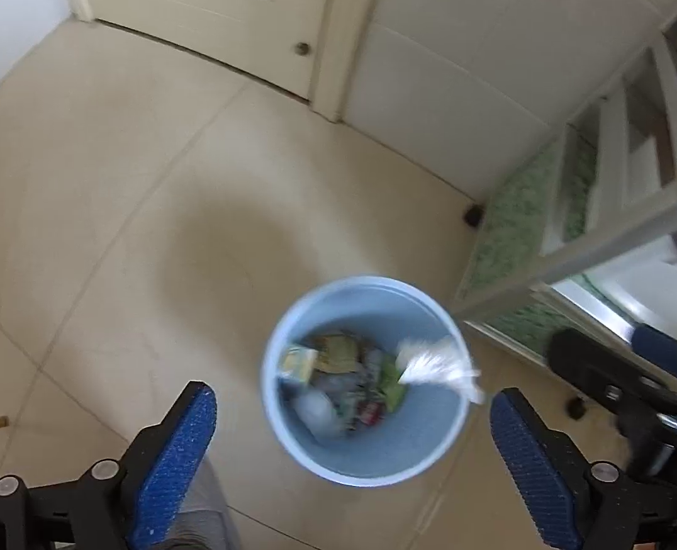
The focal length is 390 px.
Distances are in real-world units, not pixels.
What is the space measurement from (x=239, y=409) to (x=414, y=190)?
0.578 m

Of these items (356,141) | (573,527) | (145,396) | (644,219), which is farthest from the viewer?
(356,141)

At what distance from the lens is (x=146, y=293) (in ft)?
2.322

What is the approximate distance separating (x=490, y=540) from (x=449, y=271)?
61.3 centimetres

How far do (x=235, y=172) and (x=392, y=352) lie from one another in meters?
0.477

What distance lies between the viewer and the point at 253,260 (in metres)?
0.763

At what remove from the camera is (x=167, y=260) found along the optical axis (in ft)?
2.398

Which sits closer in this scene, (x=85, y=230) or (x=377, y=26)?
(x=377, y=26)

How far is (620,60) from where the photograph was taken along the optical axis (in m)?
0.406

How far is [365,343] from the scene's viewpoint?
2.313ft

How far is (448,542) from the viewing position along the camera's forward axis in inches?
26.93

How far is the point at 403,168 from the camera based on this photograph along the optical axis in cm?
87.0

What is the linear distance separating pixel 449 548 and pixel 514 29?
961 millimetres

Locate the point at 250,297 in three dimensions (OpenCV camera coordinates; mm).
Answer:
(-166, 42, 743)

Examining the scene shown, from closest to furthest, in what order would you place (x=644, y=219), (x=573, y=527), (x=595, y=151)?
(x=573, y=527)
(x=644, y=219)
(x=595, y=151)

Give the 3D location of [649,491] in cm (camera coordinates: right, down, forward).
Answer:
(6.9, 4.8, 6.0)

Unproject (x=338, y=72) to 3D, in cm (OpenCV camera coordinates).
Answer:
(-0.3, -40.3, 73.1)

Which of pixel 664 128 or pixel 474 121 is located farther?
pixel 474 121

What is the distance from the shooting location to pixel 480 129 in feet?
2.263

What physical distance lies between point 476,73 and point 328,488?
78.2 cm

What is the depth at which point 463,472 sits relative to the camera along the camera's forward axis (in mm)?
730

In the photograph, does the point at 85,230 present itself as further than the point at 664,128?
Yes

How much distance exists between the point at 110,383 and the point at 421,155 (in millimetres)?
794
